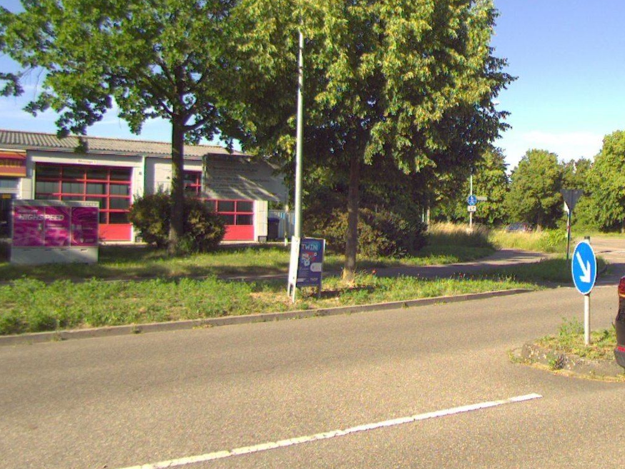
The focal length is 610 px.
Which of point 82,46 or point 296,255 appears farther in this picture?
point 82,46

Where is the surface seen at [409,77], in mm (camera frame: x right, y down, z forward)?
(1853, -2897, 11534)

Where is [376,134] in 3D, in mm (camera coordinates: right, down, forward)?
(1278, -1917, 12154)

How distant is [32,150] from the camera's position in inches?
1149

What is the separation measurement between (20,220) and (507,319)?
1319cm

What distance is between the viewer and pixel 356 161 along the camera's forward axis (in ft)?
51.5

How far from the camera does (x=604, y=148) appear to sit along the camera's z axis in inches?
2624

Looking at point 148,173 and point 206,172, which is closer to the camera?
point 206,172

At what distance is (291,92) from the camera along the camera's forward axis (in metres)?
12.6

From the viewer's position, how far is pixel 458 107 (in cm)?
1262

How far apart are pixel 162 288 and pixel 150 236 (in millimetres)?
9044

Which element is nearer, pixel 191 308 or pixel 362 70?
pixel 191 308

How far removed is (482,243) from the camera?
2930 centimetres

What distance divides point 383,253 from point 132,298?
12.0 meters

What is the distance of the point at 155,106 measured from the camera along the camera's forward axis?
19.7 m

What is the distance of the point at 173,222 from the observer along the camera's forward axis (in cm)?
2028

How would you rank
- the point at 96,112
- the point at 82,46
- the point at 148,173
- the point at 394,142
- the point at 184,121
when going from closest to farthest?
1. the point at 394,142
2. the point at 82,46
3. the point at 184,121
4. the point at 96,112
5. the point at 148,173

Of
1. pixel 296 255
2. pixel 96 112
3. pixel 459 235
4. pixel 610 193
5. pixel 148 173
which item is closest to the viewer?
pixel 296 255

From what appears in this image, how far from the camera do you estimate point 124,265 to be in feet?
56.9

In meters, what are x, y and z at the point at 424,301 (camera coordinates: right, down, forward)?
(2.25, 1.30, 12.17)

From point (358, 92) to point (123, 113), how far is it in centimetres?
750

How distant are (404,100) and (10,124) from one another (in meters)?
29.9

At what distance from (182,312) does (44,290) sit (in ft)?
7.48
